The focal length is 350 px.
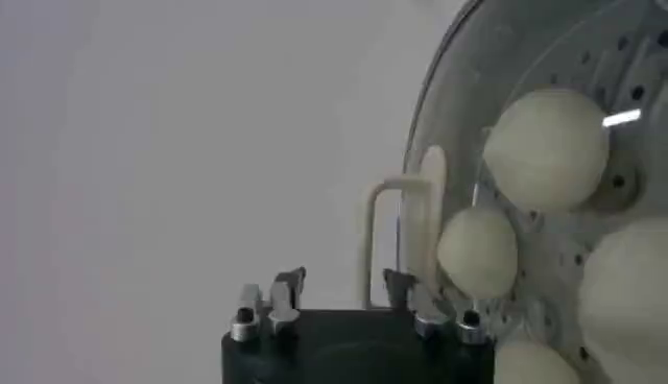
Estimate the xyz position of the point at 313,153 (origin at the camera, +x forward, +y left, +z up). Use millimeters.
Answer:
(512, 27, 57)

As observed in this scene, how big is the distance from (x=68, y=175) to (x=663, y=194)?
2.077 ft

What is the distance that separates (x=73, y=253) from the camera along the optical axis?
501 millimetres

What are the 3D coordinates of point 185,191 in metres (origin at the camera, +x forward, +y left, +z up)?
(0.511, 0.218, 0.002)

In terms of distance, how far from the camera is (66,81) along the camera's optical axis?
483mm

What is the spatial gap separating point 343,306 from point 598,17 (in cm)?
45.5

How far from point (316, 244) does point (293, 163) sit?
0.427 ft

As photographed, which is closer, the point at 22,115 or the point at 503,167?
the point at 503,167

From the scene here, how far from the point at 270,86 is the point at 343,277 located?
0.307 m

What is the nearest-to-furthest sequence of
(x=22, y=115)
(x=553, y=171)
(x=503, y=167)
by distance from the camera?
1. (x=553, y=171)
2. (x=503, y=167)
3. (x=22, y=115)

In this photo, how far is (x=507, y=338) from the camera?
10.32 inches

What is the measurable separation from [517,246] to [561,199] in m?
0.076

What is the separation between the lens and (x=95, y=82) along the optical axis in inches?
19.16

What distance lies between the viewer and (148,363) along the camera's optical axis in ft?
1.688

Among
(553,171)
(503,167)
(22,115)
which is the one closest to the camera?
(553,171)

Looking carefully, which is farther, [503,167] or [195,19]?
[195,19]

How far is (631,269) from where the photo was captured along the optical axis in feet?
0.408

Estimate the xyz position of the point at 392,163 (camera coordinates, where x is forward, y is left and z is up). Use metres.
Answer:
(0.520, -0.092, 0.044)

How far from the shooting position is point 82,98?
1.597 feet

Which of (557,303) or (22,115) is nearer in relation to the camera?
(557,303)

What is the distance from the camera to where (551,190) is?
0.188 m

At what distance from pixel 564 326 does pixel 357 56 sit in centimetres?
42.6

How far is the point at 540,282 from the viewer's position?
23.2 cm
